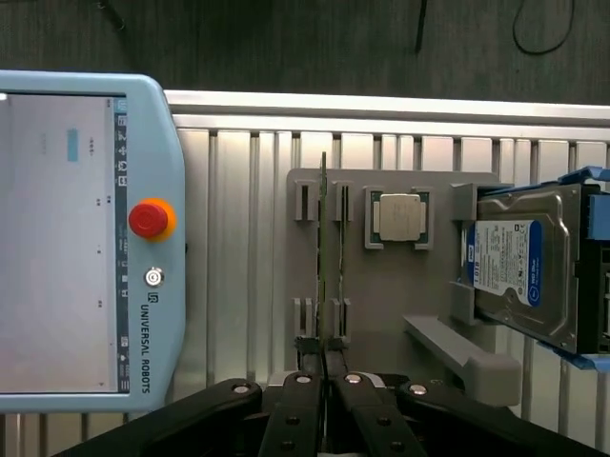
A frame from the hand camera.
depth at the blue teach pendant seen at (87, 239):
33 centimetres
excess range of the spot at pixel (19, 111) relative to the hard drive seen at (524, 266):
5 centimetres
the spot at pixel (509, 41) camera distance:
125 centimetres
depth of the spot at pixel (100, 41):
118 centimetres
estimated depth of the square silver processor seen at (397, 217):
35 centimetres
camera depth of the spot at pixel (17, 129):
32 centimetres
